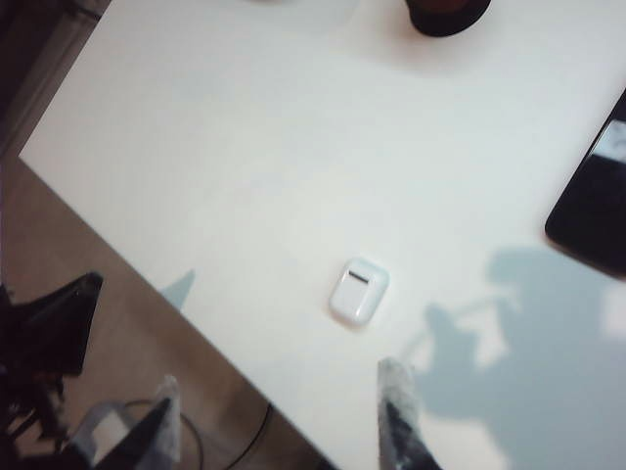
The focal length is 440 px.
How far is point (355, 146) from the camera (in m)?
0.474
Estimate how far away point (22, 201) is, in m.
2.134
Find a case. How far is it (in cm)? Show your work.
Location: (358, 292)
Endpoints: (344, 320), (373, 263)
Apparent size = √((373 − 344)² + (320 − 263)²) = 64 px
Physical size ≈ 5.8 cm
Depth = focal length × physical size ÷ apparent size = 440 × 5.8 ÷ 64 = 39.9 cm
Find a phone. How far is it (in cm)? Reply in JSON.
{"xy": [595, 211], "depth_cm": 34.4}
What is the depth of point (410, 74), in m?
0.467
